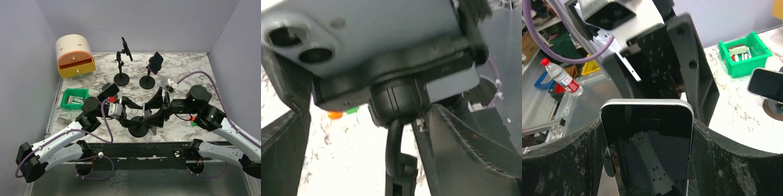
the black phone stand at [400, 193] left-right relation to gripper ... Right.
